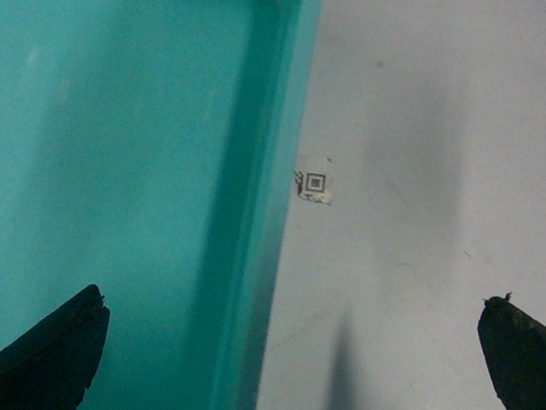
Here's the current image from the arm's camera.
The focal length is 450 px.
Please report the distance between the lens and point x=384, y=172.
18.4 cm
Camera-to-point x=389, y=358 range?
16.7 cm
How far is point x=5, y=142 away from point x=530, y=45?
22.8 cm
For my depth test, please say which of point x=81, y=138 and point x=530, y=45 is the farther object.
point x=530, y=45
How far away from the viewer does point x=5, y=142 sit?
17.5 cm
What is the Euclidean distance between point x=348, y=257 and point x=389, y=358?
3.9 cm
Let me know whether point x=348, y=257 is farther from the camera than 30 cm.
no
